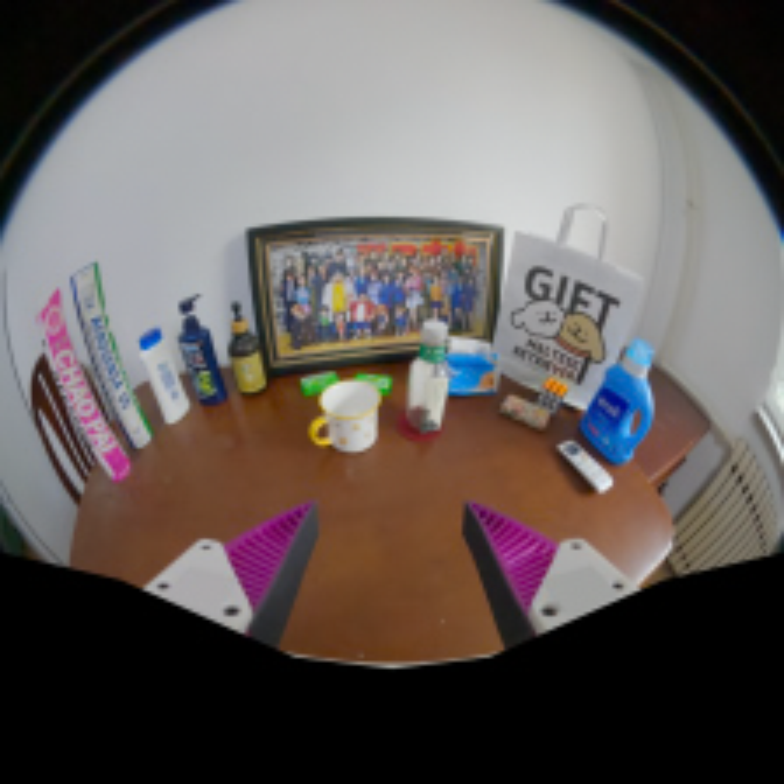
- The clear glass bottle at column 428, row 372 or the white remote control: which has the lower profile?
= white remote control
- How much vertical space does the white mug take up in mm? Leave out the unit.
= 91
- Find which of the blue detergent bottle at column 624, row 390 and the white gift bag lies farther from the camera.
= white gift bag
